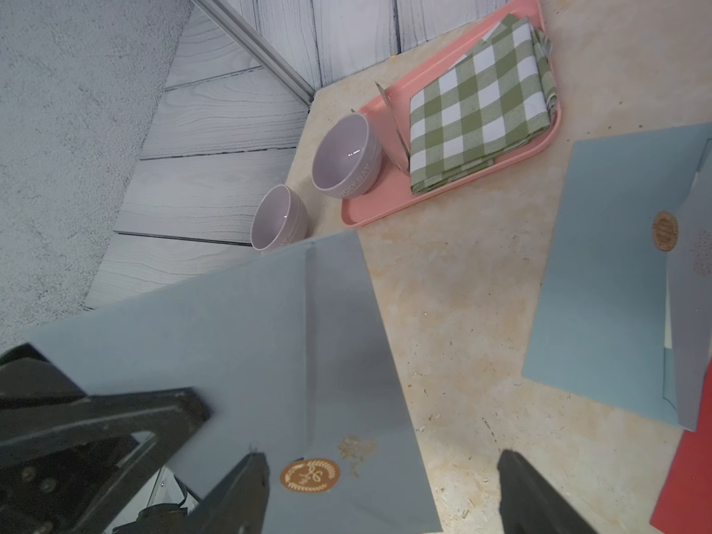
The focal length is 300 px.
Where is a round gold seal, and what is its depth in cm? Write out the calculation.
Pixel: (310, 474)
Opposite edges: (280, 475), (339, 475)
Apparent size = 339 - 280 = 59 px
Actual size: about 2.8 cm
Depth = focal length * actual size / apparent size = 300 * 2.8 / 59 = 14.2 cm
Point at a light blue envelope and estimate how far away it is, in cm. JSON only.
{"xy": [612, 279], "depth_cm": 24.9}
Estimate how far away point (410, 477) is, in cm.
16.3
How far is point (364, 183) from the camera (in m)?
0.420
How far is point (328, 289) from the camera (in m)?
0.094
